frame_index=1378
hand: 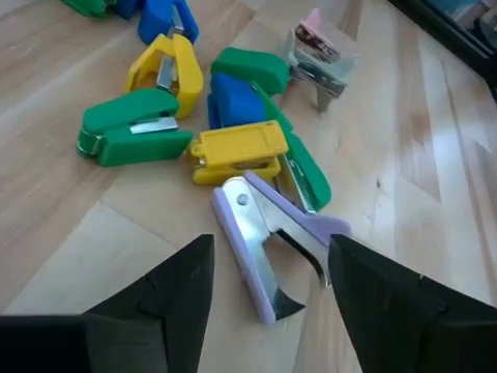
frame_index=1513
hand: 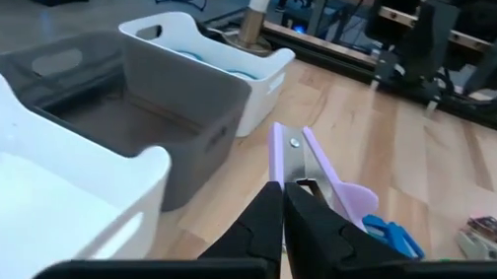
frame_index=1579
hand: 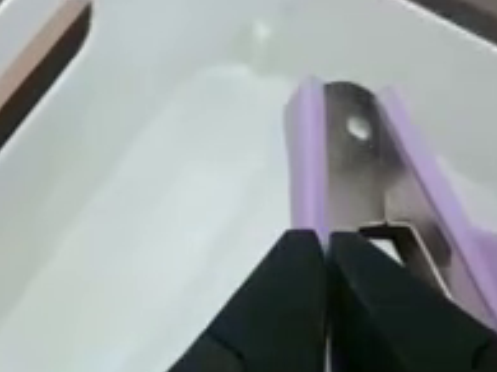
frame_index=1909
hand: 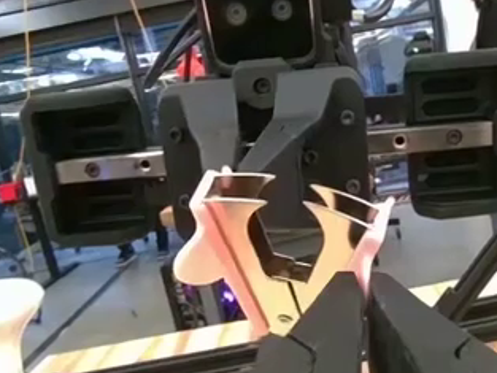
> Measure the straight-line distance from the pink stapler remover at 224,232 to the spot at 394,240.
The spot at 394,240 lies at a distance from the pink stapler remover at 224,232 of about 3239 mm.
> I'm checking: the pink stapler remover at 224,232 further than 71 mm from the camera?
Yes
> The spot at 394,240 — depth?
In this image, the depth of the spot at 394,240 is roughly 3199 mm.
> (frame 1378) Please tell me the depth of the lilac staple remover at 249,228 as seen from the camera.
Seen from the camera, the lilac staple remover at 249,228 lies at a depth of 123 mm.
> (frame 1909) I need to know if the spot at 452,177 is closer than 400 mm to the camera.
Yes
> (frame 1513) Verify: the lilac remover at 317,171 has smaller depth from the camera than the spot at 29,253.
Yes
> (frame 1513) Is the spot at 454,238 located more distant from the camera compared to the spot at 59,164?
Yes
